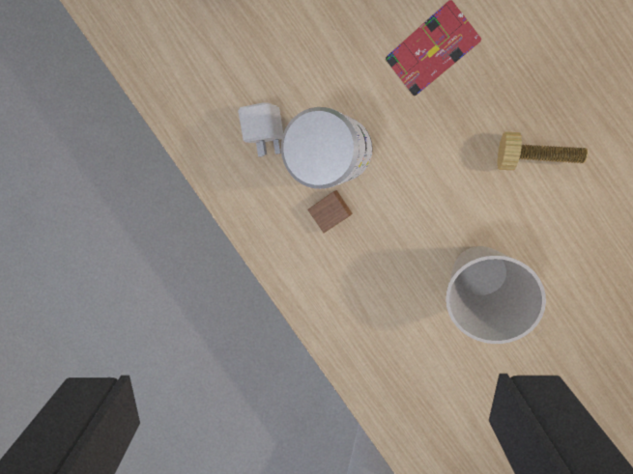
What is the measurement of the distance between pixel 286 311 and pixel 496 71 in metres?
0.372

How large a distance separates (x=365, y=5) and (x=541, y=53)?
18.9 cm

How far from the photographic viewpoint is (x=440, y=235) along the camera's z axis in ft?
1.483

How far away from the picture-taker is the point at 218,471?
698 millimetres

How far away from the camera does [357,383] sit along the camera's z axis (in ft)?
1.699

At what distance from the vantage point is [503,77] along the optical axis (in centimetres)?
40.3

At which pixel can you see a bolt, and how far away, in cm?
[517,151], 38.1 cm

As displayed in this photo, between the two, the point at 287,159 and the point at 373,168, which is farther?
the point at 373,168

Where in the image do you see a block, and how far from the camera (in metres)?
(330, 211), 0.458 metres

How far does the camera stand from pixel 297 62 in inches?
17.88

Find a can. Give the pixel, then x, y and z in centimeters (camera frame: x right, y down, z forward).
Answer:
(325, 148), at (0.8, -8.0, 35.6)

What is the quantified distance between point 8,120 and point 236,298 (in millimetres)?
602

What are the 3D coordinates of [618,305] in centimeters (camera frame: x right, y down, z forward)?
(32.5, 7.4, 41.9)

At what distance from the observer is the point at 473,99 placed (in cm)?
41.5

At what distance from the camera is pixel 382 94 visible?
437 mm

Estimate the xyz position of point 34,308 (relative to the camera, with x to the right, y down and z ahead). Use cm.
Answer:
(-42.3, 10.7, 60.0)

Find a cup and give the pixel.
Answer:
(494,296)

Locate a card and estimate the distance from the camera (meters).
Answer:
(433, 47), 0.414 meters

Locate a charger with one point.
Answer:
(261, 125)

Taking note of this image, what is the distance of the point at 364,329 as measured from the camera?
0.500m

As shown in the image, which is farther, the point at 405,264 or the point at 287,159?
the point at 405,264

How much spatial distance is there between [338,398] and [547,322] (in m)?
0.836

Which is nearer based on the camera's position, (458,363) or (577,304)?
(577,304)
